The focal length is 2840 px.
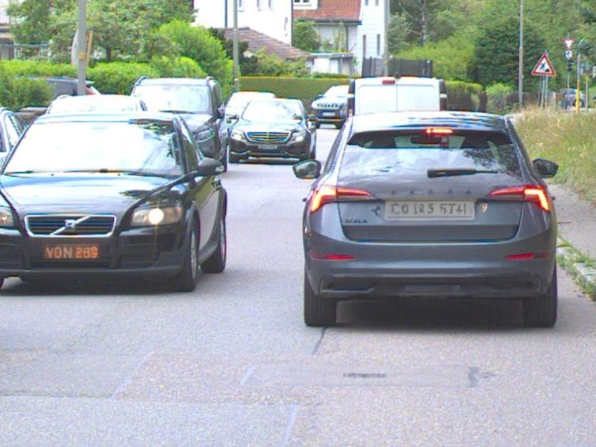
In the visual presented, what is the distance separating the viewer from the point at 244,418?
1382 cm

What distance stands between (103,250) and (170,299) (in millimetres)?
662

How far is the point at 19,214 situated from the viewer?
73.0 ft

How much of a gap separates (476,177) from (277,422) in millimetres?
4679

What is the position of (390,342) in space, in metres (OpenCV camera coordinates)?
(0.59, 0.77, 18.35)

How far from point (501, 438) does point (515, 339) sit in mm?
5600

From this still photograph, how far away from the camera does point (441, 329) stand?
1952 centimetres

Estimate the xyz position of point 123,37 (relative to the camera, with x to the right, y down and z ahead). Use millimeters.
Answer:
(-4821, -5098, 78541)

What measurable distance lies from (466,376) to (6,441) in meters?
4.11

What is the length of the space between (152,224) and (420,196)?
14.2ft

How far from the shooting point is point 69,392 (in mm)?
15073

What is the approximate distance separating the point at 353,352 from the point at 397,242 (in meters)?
0.87

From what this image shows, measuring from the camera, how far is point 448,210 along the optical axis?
1801 centimetres

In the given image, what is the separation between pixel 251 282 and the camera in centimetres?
2455

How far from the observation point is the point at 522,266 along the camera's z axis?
710 inches

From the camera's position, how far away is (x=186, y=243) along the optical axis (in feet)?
72.1

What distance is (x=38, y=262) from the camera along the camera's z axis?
2199cm

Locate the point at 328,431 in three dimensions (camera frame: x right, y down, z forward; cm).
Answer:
(14, 97, 1342)
